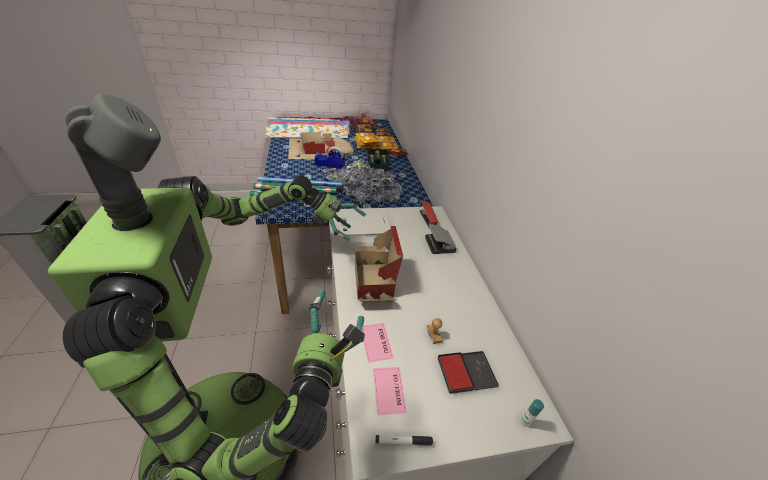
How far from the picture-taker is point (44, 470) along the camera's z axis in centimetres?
133.2

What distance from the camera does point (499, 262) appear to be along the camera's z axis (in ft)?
3.750

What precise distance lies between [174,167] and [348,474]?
2.578 meters

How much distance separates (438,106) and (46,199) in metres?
1.463

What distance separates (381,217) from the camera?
1.480 meters

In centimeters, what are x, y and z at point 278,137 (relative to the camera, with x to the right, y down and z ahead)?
(-71.1, -69.1, 224.8)

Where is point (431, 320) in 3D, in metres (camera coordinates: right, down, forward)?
(0.154, 0.261, 1.081)

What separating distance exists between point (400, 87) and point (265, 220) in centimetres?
140.0

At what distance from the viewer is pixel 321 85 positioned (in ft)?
8.094

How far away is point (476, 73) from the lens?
4.072 feet

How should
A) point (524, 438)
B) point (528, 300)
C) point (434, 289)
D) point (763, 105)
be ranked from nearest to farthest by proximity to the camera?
point (763, 105) < point (524, 438) < point (528, 300) < point (434, 289)

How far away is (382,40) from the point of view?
235.4cm

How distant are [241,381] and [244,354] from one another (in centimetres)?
39.1

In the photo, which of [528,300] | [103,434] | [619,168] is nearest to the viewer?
[619,168]

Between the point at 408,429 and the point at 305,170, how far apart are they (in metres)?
1.493

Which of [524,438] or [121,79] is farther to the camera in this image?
[121,79]

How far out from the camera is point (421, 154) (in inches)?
75.70

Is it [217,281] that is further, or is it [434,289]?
[217,281]

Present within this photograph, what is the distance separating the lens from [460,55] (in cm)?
136.6

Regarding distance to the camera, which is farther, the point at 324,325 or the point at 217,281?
the point at 217,281

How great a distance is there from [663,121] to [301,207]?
137.0cm

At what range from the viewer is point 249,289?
2.153 m

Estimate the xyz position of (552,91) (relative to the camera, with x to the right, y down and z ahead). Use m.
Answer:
(0.431, -0.380, 0.854)
